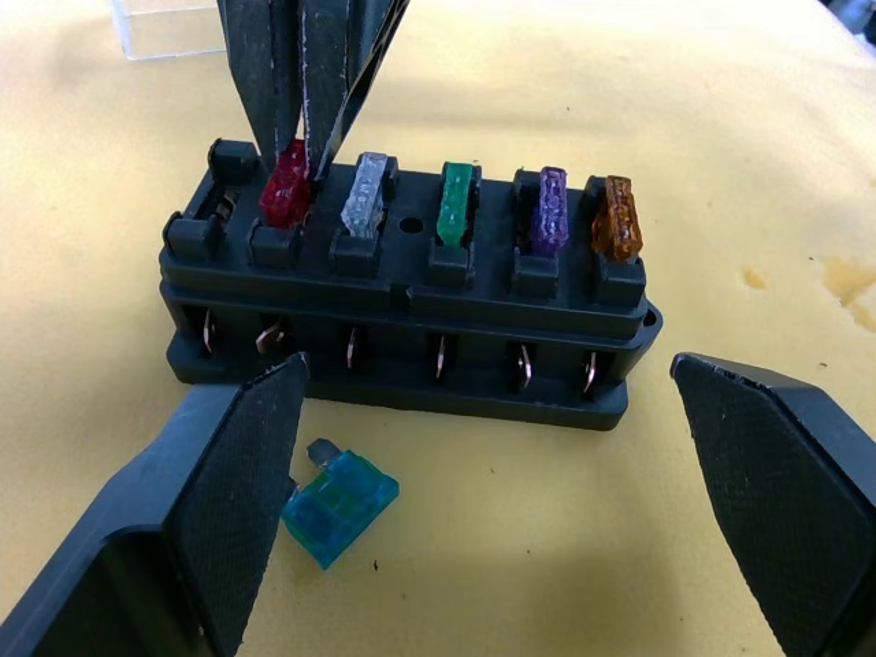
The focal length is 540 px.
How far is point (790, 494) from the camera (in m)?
0.068
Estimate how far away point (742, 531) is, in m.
0.078
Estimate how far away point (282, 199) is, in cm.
10.2
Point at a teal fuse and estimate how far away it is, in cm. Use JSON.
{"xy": [340, 508], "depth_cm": 9.9}
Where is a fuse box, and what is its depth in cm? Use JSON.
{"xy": [412, 308], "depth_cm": 10.4}
